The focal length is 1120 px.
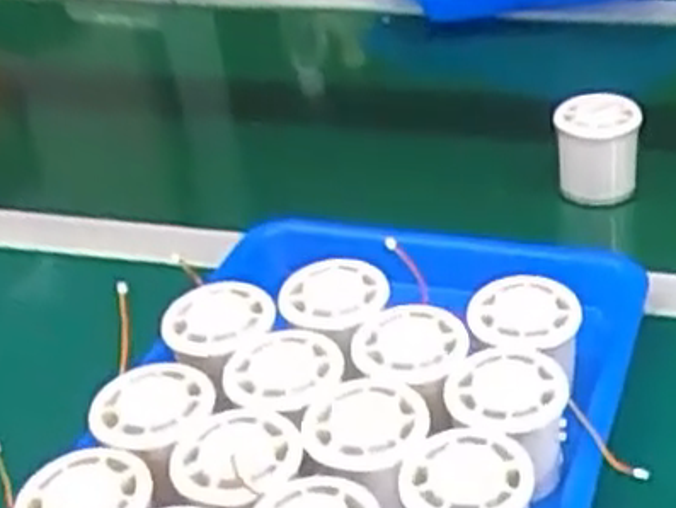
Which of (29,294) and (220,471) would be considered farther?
(29,294)

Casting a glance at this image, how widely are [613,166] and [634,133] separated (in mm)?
26

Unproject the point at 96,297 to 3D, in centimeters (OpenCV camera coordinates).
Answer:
(-15.4, 2.9, 75.1)

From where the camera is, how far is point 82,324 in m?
0.746

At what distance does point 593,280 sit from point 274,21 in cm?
92.7

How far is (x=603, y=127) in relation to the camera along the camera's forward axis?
0.712m

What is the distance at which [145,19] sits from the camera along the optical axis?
49.22 inches

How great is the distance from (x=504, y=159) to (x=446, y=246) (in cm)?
24.7

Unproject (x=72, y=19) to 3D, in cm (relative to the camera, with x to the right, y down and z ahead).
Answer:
(-30.2, -26.9, 135.6)

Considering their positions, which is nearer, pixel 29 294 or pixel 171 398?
pixel 171 398

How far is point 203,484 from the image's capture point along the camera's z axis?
48.4cm

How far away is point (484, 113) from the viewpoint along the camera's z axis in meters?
0.999

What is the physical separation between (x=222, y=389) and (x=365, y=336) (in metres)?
0.074

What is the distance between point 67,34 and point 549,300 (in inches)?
37.90

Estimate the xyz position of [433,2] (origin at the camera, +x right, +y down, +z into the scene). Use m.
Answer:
(0.087, -0.226, 1.015)

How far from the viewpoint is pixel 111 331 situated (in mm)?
739

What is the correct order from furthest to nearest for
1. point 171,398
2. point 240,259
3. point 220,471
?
point 240,259, point 171,398, point 220,471

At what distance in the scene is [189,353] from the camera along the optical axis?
1.874 feet

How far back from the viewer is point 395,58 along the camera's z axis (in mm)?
1093

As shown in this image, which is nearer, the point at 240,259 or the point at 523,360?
the point at 523,360

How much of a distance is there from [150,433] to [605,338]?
257 millimetres

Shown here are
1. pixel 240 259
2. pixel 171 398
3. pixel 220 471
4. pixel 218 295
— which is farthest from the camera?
pixel 240 259

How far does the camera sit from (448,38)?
3.367 feet
